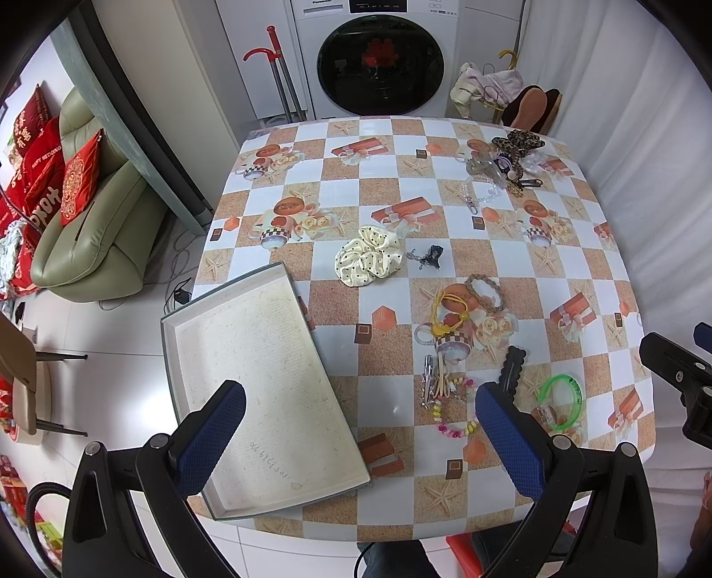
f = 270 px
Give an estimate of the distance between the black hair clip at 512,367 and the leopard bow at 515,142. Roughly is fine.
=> Around 45 cm
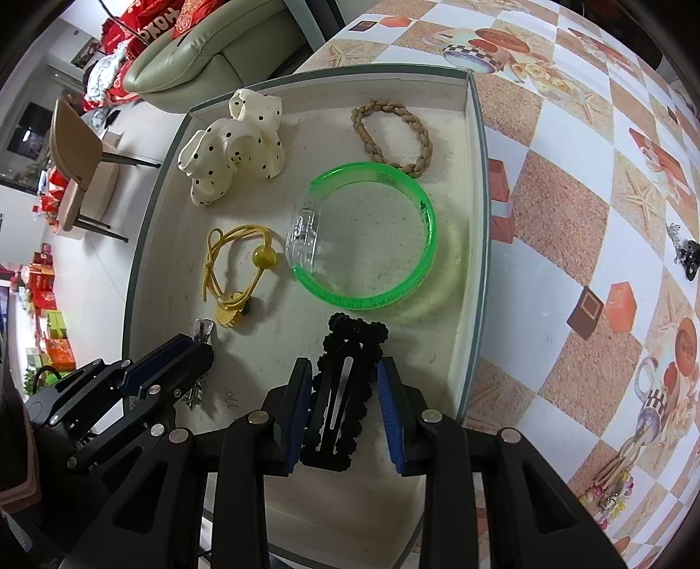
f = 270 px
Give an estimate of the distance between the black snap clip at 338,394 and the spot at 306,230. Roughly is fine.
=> Around 8 cm
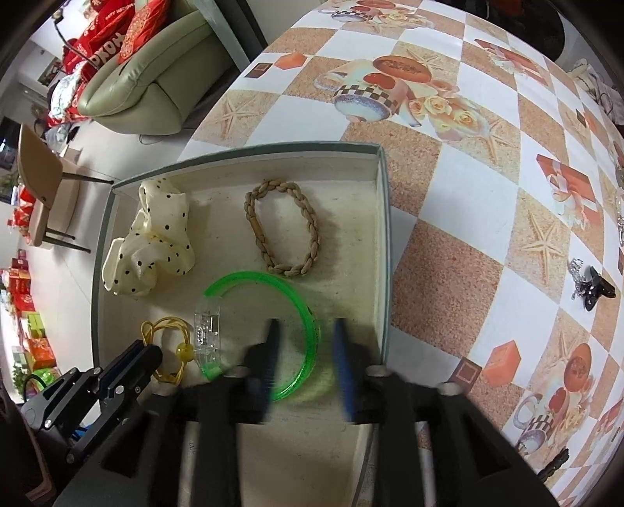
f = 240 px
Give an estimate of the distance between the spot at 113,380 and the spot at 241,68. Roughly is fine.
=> Around 105 cm
